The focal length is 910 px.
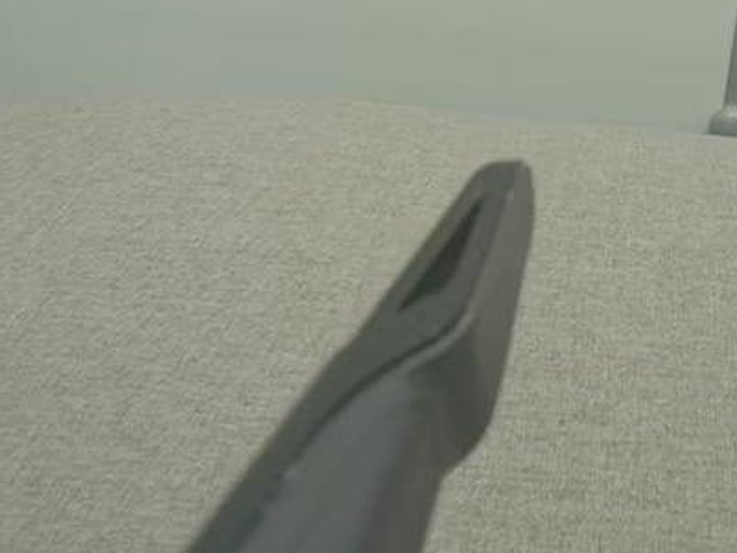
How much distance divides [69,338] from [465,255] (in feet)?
0.881

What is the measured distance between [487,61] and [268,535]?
0.734 m

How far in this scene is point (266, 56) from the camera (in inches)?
32.13

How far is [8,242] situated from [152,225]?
0.157ft

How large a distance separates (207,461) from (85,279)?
10.7 centimetres

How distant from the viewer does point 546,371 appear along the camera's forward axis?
0.970 feet

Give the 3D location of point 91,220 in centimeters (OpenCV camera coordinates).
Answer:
(-10.1, -2.4, 39.6)

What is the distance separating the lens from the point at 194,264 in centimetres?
36.4

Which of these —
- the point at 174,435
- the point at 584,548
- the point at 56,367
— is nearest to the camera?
the point at 584,548

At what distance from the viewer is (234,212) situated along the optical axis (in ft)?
1.288

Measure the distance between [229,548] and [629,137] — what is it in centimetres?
40.4

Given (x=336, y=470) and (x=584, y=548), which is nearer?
(x=336, y=470)

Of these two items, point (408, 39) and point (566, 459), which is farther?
point (408, 39)

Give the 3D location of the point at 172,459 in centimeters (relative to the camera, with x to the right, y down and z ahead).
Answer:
(-5.0, 4.9, 28.9)

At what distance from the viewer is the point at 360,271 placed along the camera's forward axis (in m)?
0.348

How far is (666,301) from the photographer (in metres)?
0.317

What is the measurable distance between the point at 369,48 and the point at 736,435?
0.588 meters

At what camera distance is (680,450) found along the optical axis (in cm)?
26.3

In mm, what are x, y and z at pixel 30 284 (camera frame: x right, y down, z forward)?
(-110, 0, 365)

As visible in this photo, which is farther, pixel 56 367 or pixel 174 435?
pixel 56 367

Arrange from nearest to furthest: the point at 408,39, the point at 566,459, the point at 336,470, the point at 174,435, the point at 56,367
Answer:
the point at 336,470 → the point at 566,459 → the point at 174,435 → the point at 56,367 → the point at 408,39

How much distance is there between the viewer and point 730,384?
0.281 m

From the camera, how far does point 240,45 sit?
2.676 feet
